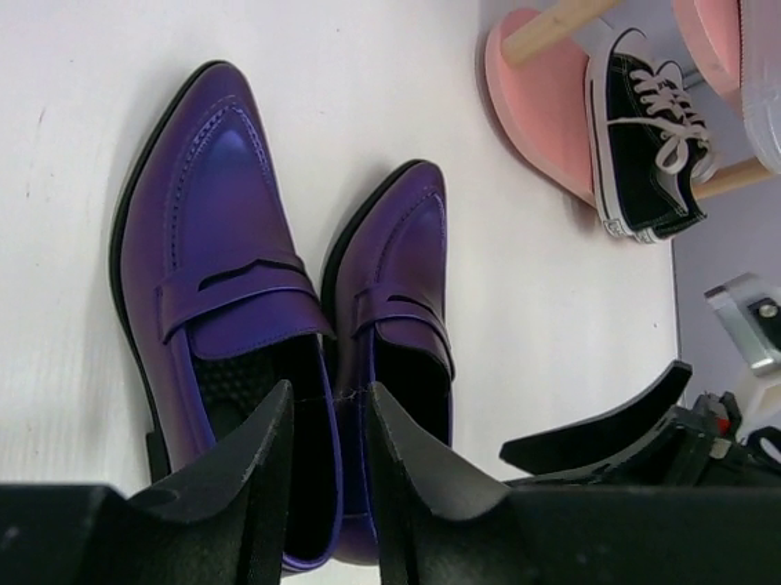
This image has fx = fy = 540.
Measured end to end, the black sneaker at column 638, row 134 is approximately 25 centimetres.
The pink board at column 537, row 97 appears at a camera distance of 56 centimetres.
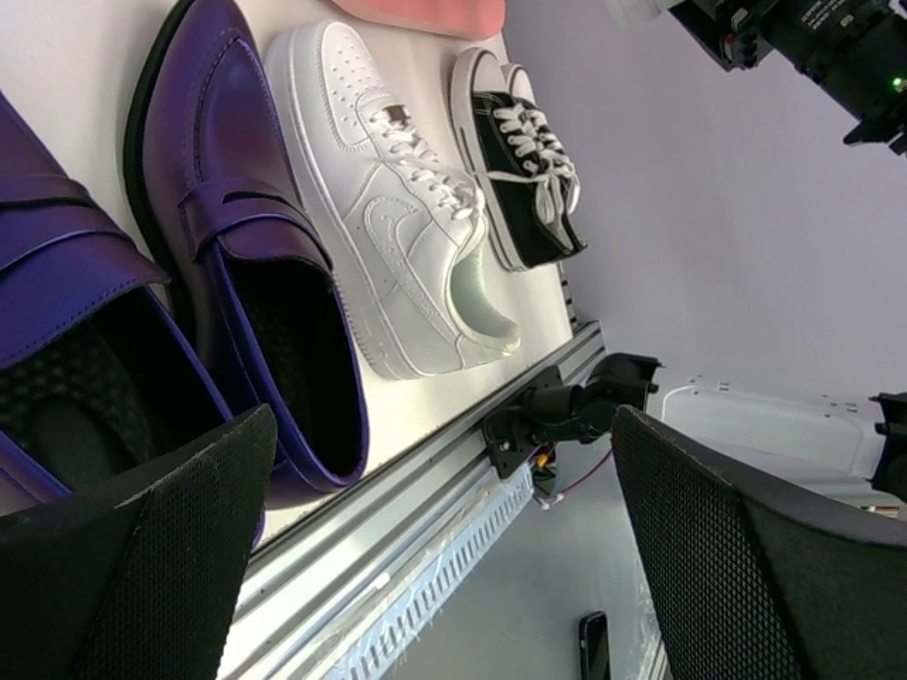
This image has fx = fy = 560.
The pink board appears at a camera distance of 63 centimetres.
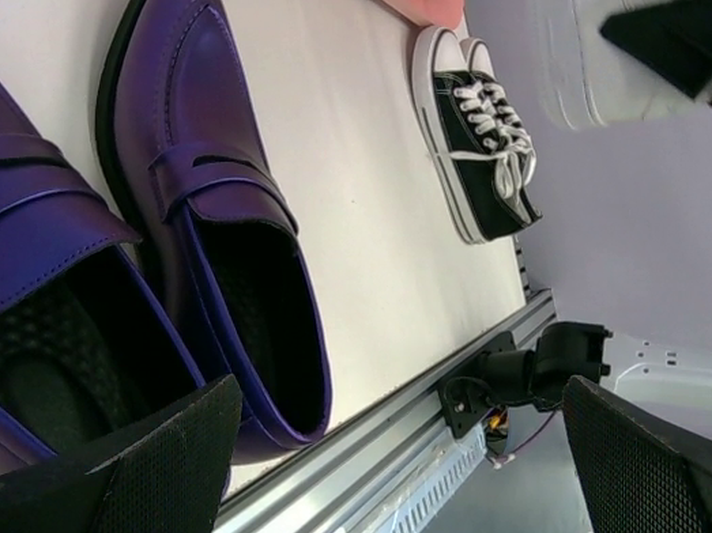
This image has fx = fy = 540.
The pink board appears at a camera distance of 61 centimetres.
